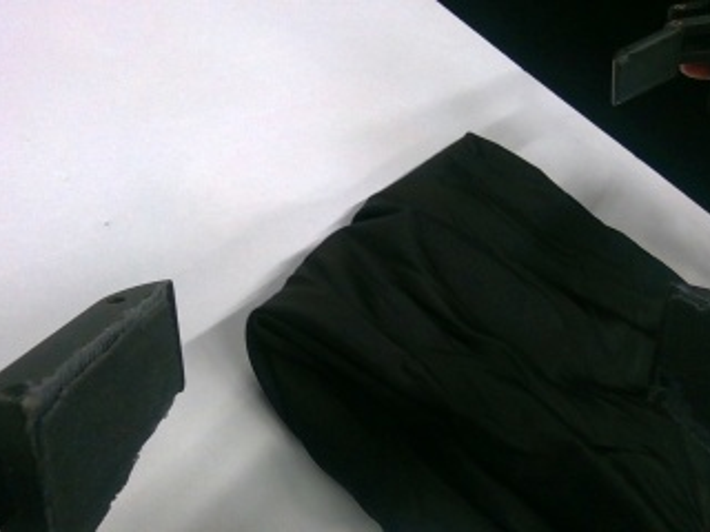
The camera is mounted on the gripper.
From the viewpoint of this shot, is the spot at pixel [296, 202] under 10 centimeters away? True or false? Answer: false
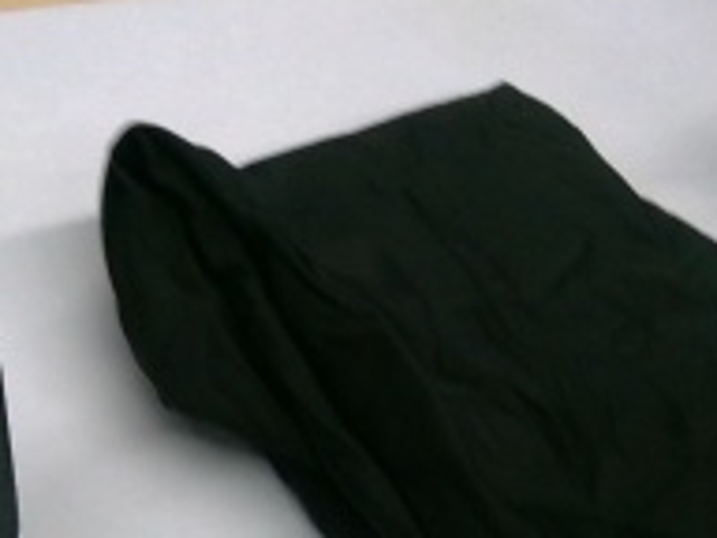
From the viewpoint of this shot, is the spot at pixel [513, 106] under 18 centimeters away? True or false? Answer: false
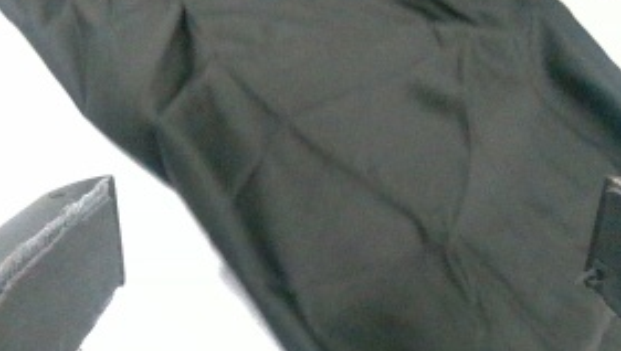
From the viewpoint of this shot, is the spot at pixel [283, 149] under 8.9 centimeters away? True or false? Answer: false
